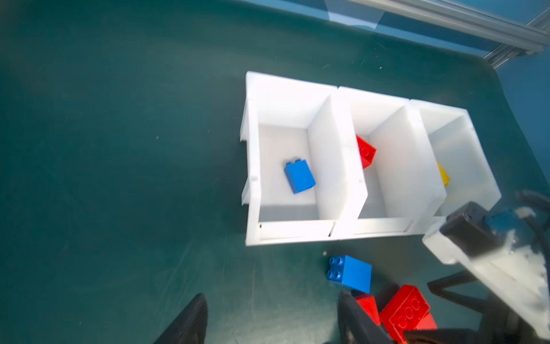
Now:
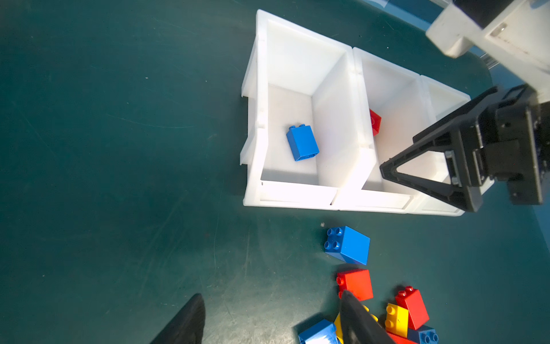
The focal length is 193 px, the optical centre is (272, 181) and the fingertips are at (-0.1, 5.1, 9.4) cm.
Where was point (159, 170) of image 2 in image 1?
[171, 218]
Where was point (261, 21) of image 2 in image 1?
[250, 82]
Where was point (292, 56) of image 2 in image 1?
[283, 101]
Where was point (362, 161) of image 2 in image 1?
[354, 195]
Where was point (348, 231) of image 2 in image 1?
[348, 260]
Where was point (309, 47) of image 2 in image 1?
[297, 93]
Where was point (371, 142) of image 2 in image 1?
[361, 177]
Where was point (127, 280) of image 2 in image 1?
[148, 320]
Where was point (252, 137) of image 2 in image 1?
[248, 186]
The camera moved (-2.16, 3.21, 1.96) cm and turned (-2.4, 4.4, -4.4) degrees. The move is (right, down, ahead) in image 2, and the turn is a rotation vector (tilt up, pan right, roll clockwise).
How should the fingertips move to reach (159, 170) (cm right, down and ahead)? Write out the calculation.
Match in image 1: (171, 218)
Lens distortion: small, but non-square pixels can throw off triangulation
Depth: about 20.1 cm
Right of the camera = (x - centre x) * depth / focal length = (159 - 272) * 20.1 / 193 = -11.8 cm
Down from the camera = (y - centre y) * depth / focal length = (170 - 181) * 20.1 / 193 = -1.1 cm
Offset = (right, down, depth) - fingertips = (-11.8, -1.1, 20.1) - (-0.1, 5.1, 9.4) = (-11.7, -6.2, 10.7) cm
Would closing now pinch that exact spot? no
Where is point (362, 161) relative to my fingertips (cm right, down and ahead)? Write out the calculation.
Match in image 1: (354, 195)
Lens distortion: small
Without the rotation = (354, 195) rotated by (2.4, -4.4, 4.4) degrees = (336, 192)
Shift in y = 192 - 161 = 31 px
Pixels from centre = 192 - 181 = 11 px
Depth = (focal length * move down - pixels from centre * move ahead) / shift = (193 * 3.21 - 11 * 1.96) / 31 = (619.53 - 21.56) / 31 = 597.97 / 31 = 19.3 cm
Right of the camera = (x - centre x) * depth / focal length = (362 - 272) * 19.3 / 193 = 9.0 cm
Down from the camera = (y - centre y) * depth / focal length = (161 - 181) * 19.3 / 193 = -2.0 cm
Offset = (right, down, depth) - fingertips = (9.0, -2.0, 19.3) - (-0.1, 5.1, 9.4) = (9.1, -7.1, 9.9) cm
Would closing now pinch that exact spot? no
